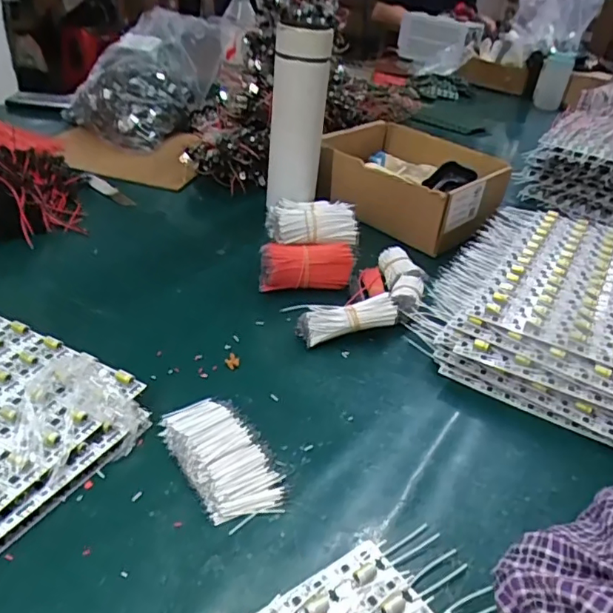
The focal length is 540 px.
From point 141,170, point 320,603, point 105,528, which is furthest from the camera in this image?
point 141,170

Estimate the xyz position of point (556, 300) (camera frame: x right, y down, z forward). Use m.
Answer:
(0.227, -0.005, 0.487)

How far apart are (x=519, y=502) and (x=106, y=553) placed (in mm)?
264

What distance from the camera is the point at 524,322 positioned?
45.8 cm

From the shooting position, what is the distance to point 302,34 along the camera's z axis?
0.62m

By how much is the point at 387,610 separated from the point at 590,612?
0.10m

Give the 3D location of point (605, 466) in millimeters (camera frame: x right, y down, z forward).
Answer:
(222, 119, 398)

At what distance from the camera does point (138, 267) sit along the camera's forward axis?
0.57 meters

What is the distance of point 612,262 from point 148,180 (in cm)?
63.1

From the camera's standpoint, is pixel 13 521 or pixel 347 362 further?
pixel 347 362

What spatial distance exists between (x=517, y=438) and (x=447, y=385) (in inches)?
2.86

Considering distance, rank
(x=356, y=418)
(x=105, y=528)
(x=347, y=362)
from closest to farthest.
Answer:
(x=105, y=528), (x=356, y=418), (x=347, y=362)

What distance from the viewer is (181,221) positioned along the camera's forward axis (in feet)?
2.23

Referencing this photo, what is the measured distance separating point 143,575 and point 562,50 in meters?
1.70

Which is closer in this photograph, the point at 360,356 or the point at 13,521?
the point at 13,521

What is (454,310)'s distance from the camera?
48.9 cm

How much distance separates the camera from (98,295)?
1.703 ft

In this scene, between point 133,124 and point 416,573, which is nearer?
point 416,573

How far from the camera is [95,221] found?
2.156 ft

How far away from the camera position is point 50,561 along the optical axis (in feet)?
0.96

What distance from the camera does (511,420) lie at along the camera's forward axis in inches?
17.01

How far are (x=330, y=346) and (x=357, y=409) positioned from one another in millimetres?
81

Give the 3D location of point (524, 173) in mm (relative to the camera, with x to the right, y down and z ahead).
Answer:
(354, -216, 869)
